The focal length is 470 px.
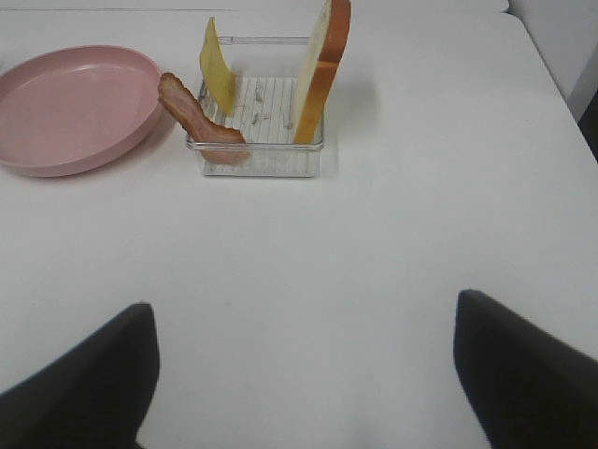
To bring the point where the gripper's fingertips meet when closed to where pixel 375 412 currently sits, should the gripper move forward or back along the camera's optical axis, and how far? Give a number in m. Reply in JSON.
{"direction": "forward", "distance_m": 0.210}

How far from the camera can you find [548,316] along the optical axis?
0.375 meters

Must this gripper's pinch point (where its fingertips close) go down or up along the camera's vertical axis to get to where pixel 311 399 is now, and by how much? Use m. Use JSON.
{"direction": "down", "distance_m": 0.107}

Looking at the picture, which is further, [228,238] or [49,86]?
[49,86]

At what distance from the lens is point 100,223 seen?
1.458 feet

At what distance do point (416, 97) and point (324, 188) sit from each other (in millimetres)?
181

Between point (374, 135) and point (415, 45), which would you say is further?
point (415, 45)

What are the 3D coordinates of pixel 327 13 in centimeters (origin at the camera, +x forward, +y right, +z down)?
(42.8, 2.6, -17.7)

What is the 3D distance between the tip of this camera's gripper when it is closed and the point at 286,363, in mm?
249

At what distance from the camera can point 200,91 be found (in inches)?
19.63

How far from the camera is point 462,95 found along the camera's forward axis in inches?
21.80

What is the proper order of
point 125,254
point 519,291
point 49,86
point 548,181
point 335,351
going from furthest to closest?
point 49,86
point 548,181
point 125,254
point 519,291
point 335,351

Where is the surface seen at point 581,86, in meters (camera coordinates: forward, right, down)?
(0.525, 0.315, -0.134)

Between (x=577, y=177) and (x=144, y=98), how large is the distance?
0.475m

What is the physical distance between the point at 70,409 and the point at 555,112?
1.889 feet

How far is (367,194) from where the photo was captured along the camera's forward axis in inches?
18.14

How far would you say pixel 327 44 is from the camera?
41.4 cm

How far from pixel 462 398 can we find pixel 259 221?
0.224 meters

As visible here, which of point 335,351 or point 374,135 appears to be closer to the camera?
point 335,351

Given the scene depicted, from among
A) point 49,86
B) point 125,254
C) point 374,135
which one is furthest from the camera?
point 49,86

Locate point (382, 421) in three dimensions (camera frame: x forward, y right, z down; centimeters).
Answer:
(32.6, 5.8, 14.8)

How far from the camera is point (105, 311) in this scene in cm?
38.5

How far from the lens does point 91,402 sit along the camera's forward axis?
0.085 m

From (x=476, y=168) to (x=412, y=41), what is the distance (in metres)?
0.238

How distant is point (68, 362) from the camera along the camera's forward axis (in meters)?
0.088

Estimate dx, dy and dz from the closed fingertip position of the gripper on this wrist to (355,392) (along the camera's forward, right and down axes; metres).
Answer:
(0.219, 0.041, 0.102)

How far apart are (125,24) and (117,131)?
0.236 m
